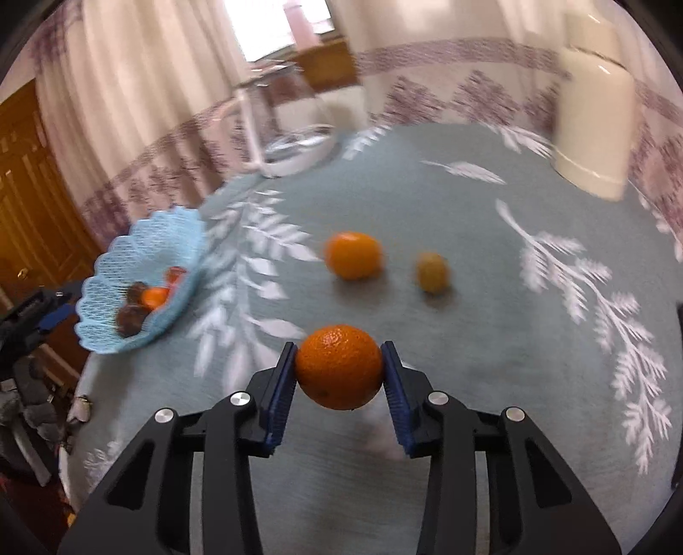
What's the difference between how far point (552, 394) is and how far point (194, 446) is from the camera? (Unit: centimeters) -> 4.3
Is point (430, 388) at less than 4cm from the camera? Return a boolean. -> false
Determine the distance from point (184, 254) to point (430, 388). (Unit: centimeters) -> 32.5
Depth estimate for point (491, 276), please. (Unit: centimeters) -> 17.1
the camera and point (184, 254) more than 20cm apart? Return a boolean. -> true
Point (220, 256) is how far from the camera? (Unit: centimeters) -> 29.3
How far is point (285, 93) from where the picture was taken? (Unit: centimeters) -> 33.5
